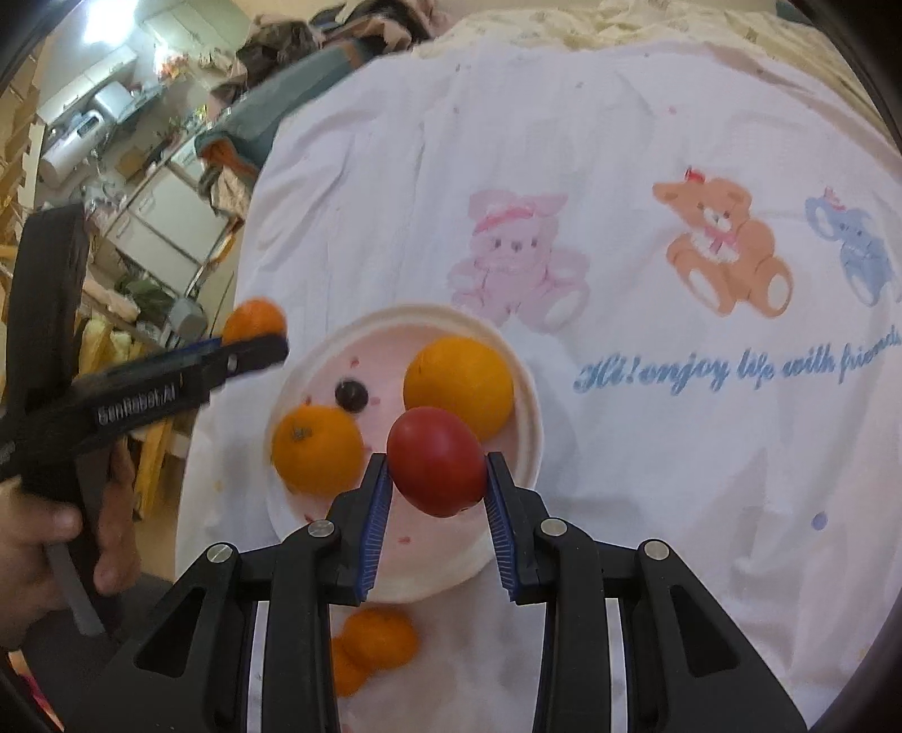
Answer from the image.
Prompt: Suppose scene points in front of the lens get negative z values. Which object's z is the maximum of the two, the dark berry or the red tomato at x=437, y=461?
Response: the red tomato

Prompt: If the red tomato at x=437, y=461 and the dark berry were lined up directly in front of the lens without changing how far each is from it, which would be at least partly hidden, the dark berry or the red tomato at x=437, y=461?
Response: the dark berry

